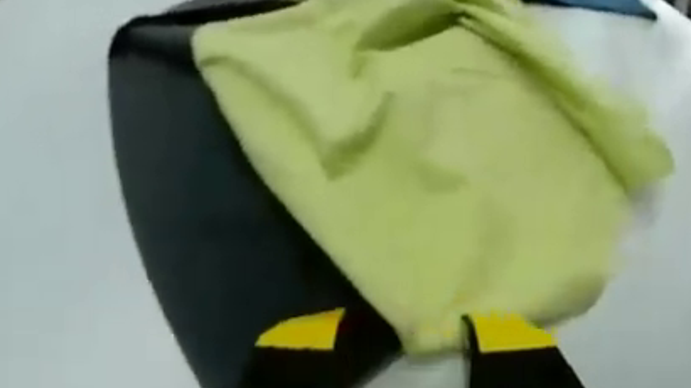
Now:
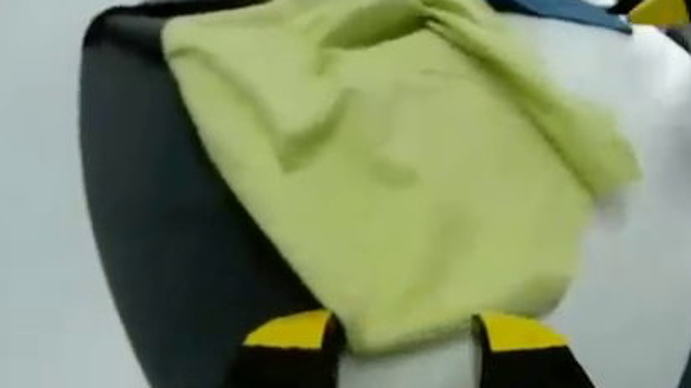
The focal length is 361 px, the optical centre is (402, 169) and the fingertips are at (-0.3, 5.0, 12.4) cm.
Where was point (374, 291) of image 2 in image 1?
[424, 298]
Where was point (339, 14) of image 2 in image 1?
[371, 14]
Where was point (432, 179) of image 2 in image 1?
[474, 182]
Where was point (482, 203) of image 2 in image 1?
[523, 201]
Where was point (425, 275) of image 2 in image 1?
[471, 280]
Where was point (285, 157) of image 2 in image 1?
[330, 164]
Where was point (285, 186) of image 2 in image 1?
[331, 193]
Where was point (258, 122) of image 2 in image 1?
[299, 129]
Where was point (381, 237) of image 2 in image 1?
[426, 238]
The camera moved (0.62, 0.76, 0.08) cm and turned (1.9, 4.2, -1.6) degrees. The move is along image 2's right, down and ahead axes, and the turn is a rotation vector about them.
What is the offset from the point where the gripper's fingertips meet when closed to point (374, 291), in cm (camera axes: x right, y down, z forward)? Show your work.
Match in image 1: (424, 298)
Lens distortion: small
Without the rotation = (424, 298) rotated by (-1.9, -4.2, 1.6) degrees = (394, 312)
Disparity in y = 312 - 291 = 21 px
Pixels from centre = 312 - 169 = 143 px
Depth = (focal length × move down - pixels from centre × move ahead) / disparity = (361 × 0.76 - 143 × 0.08) / 21 = (274.36 - 11.44) / 21 = 262.92 / 21 = 12.5 cm
Right of the camera ≈ -1.0 cm
Down from the camera ≈ 4.4 cm
Offset = (right, down, depth) - fingertips = (-1.0, 4.4, 12.5) - (-0.3, 5.0, 12.4) = (-0.7, -0.6, 0.1) cm
Between the fingers? yes
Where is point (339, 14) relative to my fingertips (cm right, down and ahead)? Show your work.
Match in image 1: (371, 14)
Lens distortion: too large to triangulate
Depth ≈ 23.9 cm
Right of the camera ≈ -4.5 cm
Down from the camera ≈ -11.1 cm
Offset = (right, down, depth) - fingertips = (-4.5, -11.1, 23.9) - (-0.3, 5.0, 12.4) = (-4.2, -16.1, 11.5) cm
Between the fingers? no
